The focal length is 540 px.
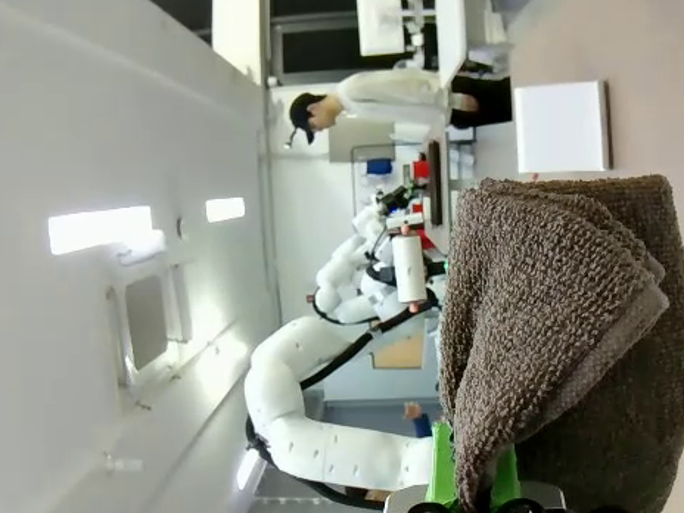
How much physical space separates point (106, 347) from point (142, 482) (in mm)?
807

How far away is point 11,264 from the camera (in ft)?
6.091

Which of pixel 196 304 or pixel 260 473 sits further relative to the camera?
pixel 260 473

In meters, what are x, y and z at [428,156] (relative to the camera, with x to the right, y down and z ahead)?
(0.391, -0.460, 2.421)

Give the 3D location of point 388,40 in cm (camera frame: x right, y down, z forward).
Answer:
(42.6, -208.1, 489.0)

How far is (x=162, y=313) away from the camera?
315.9 centimetres

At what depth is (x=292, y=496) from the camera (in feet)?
14.719

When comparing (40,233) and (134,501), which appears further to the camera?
(134,501)

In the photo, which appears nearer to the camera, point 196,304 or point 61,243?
point 61,243

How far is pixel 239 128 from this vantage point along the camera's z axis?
4851mm

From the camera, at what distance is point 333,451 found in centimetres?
91.9

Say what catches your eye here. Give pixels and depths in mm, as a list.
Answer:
- cloth (566, 357): 105 mm

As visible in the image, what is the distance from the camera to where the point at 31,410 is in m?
1.875

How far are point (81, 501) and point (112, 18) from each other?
249.8 cm

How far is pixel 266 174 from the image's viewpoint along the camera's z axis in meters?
5.392

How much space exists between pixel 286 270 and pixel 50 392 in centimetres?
353.9

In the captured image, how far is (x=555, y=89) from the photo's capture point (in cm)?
57.2

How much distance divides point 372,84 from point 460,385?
8.496 ft
